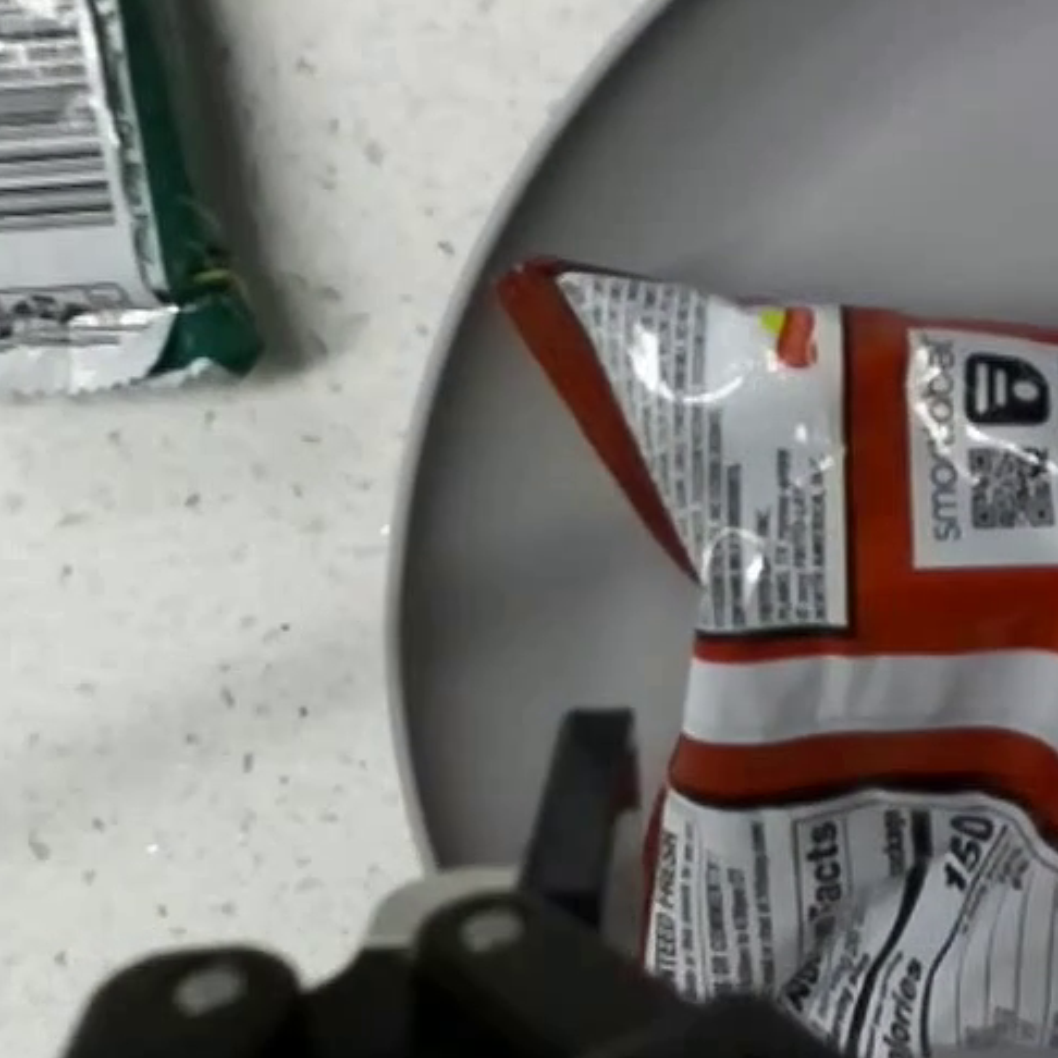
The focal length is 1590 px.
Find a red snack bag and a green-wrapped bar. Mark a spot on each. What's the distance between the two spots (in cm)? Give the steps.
Red snack bag: at (989, 773), depth: about 19.8 cm
Green-wrapped bar: at (70, 290), depth: about 21.4 cm
Gap across the image: about 13.7 cm
Depth gap = 21.4 - 19.8 = 1.6 cm
Distance = sqrt(gap across the image^2 + depth gap^2) = sqrt(13.7^2 + 1.6^2) = 13.8 cm
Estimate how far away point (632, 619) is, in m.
0.250
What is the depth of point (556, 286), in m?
0.201
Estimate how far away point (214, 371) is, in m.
0.240
